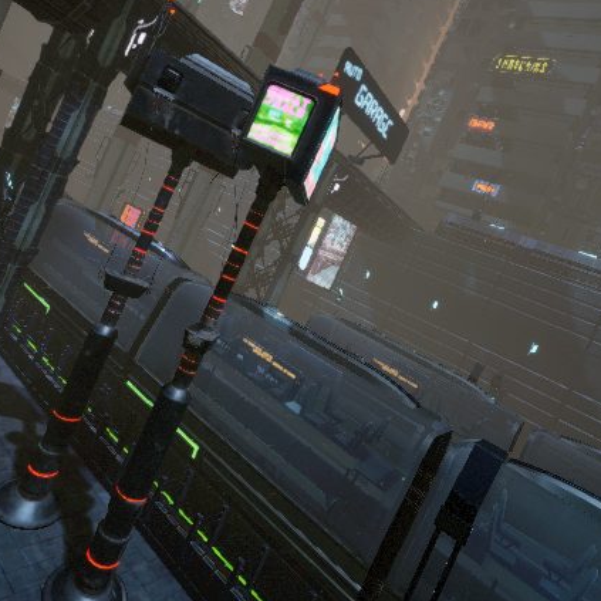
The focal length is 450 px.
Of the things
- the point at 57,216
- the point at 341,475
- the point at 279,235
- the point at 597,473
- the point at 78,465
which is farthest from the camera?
the point at 597,473

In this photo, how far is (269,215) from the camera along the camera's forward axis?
25921 millimetres

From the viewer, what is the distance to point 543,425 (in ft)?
96.7

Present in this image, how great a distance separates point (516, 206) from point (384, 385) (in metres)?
35.9

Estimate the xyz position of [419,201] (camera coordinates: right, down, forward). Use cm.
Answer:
(1256, -1083, 4789)

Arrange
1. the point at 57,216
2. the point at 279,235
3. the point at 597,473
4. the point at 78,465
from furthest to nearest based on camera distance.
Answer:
the point at 597,473 → the point at 279,235 → the point at 57,216 → the point at 78,465

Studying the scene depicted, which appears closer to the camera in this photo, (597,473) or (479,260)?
(597,473)

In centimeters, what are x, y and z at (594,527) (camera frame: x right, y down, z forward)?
(779, 589, 1351)

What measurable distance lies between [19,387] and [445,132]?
4613cm

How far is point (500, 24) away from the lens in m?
45.5

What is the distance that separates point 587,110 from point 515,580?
1788 inches

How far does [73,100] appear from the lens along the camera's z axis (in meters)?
12.3

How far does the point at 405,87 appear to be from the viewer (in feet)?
210

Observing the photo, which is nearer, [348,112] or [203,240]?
[348,112]

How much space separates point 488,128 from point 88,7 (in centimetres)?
3983

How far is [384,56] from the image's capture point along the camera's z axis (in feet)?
186

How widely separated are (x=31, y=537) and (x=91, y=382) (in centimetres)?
293

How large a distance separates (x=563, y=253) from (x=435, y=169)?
2037cm

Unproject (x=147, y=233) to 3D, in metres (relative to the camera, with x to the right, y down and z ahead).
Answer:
(-3.10, -1.38, 8.88)

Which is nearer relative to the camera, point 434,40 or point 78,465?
point 78,465

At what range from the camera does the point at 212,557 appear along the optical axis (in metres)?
12.2

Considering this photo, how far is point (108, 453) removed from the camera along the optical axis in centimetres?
1129

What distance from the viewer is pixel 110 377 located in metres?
13.7
